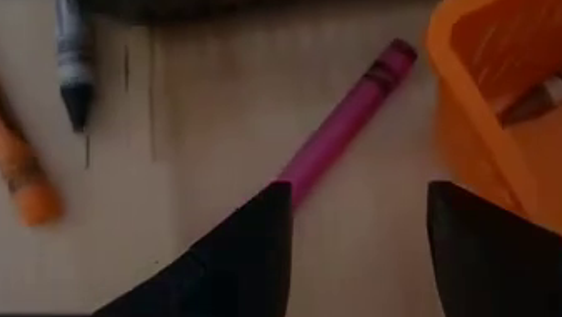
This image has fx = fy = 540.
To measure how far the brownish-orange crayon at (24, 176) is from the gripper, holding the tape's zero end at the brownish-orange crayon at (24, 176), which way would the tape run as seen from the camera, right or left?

right

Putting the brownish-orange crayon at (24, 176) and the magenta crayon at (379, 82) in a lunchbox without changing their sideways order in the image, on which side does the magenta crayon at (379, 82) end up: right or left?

right

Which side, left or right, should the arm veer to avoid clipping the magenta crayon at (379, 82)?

left

